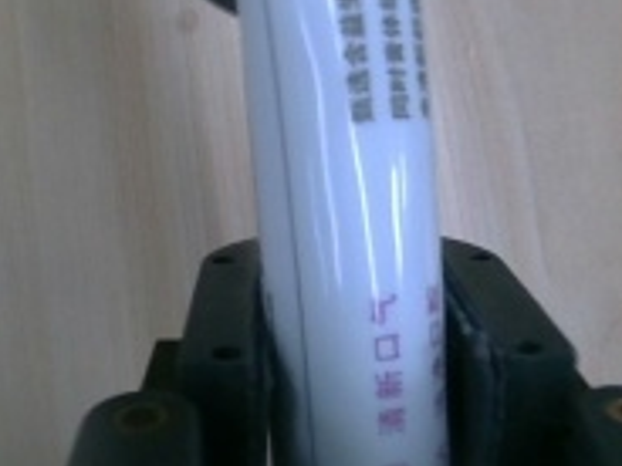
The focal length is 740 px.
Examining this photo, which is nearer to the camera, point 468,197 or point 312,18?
point 312,18

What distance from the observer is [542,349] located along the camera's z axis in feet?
0.248

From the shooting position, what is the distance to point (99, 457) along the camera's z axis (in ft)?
0.206

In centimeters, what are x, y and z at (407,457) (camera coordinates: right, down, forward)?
(1.0, 2.5, 8.0)

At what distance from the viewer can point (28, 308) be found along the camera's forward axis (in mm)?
172

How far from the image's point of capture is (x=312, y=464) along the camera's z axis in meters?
0.081

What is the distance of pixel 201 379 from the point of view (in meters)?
0.074

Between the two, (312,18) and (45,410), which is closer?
(312,18)

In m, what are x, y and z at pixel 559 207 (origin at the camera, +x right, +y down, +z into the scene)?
(0.063, -0.006, 0.190)

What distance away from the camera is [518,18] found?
19.7 cm

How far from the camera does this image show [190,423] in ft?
0.223

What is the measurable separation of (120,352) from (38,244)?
0.108 feet

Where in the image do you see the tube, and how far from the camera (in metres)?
[332, 106], 0.071 metres

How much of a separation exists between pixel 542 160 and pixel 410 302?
12.6 centimetres

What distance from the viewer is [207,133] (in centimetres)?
18.4

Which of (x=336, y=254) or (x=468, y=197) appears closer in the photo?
(x=336, y=254)

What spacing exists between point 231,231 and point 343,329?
0.349 feet
